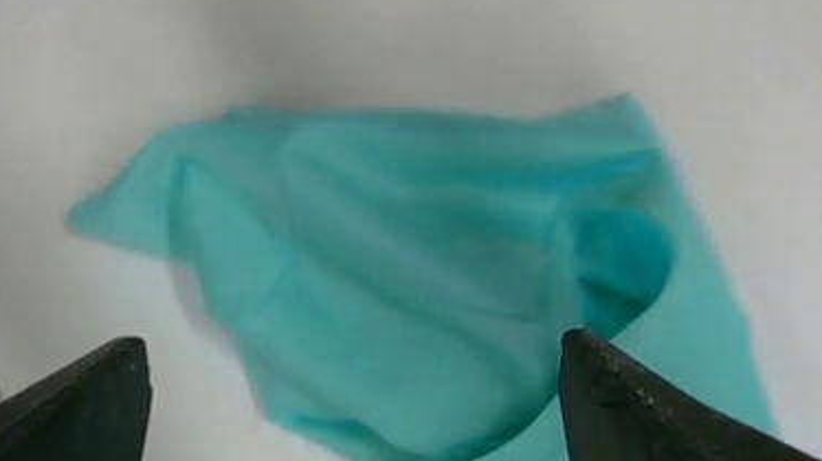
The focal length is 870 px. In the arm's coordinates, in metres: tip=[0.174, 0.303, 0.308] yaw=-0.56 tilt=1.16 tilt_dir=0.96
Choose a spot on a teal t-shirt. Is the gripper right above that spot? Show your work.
Teal t-shirt: at (396, 264)
Where the gripper would land: (312, 441)
Gap right in the picture: about 0.036 m
Gap up in the picture: about 0.074 m
Picture right, in the arm's axes = (cos(yaw), sin(yaw)) = (cos(-0.56), sin(-0.56)) = (0.847, -0.531)
Picture up, in the arm's axes = (-sin(yaw), cos(yaw)) = (0.531, 0.847)
Move = gap right * picture right + gap up * picture up = 0.036 * (0.847, -0.531) + 0.074 * (0.531, 0.847) = (0.070, 0.044) m
Target = tip + move = (0.174, 0.303) + (0.070, 0.044) = (0.244, 0.347) m
Length of the move = sqrt(0.070^2 + 0.044^2) = 0.083 m
Lined up (within 0.02 m)? 0.083 >= 0.02, so no
